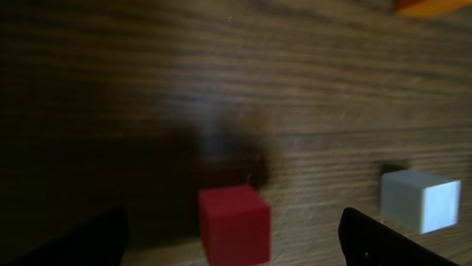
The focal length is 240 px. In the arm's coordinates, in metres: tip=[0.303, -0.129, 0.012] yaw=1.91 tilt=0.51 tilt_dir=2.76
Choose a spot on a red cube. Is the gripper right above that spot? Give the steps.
Red cube: at (234, 223)
Going straight down, the gripper lands at: (231, 222)
Offset right in the image ≈ 0.001 m
Offset up in the image ≈ 0.002 m
Image right, in the arm's axes = (cos(yaw), sin(yaw)) = (cos(1.91), sin(1.91)) = (-0.333, 0.943)
Image up, in the arm's axes = (-sin(yaw), cos(yaw)) = (-0.943, -0.333)
Move = offset right · image right + offset up · image up = 0.001 · (-0.333, 0.943) + 0.002 · (-0.943, -0.333) = (-0.002, 0.000) m
Target = tip + move = (0.303, -0.129) + (-0.002, 0.000) = (0.301, -0.129) m
Distance to move = √((-0.002)² + 0.000²) = 0.002 m
Lined up (within 0.02 m)? 0.002 < 0.02, so yes
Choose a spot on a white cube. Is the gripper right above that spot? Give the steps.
White cube: at (420, 199)
Going straight down, the gripper lands at: (231, 222)
Offset right in the image ≈ 0.105 m
Offset up in the image ≈ -0.001 m
Image right, in the arm's axes = (cos(yaw), sin(yaw)) = (cos(1.91), sin(1.91)) = (-0.333, 0.943)
Image up, in the arm's axes = (-sin(yaw), cos(yaw)) = (-0.943, -0.333)
Move = offset right · image right + offset up · image up = 0.105 · (-0.333, 0.943) + (-0.001) · (-0.943, -0.333) = (-0.034, 0.099) m
Target = tip + move = (0.303, -0.129) + (-0.034, 0.099) = (0.269, -0.030) m
Distance to move = √((-0.034)² + 0.099²) = 0.105 m
Lined up (within 0.02 m)? 0.105 ≥ 0.02, so no
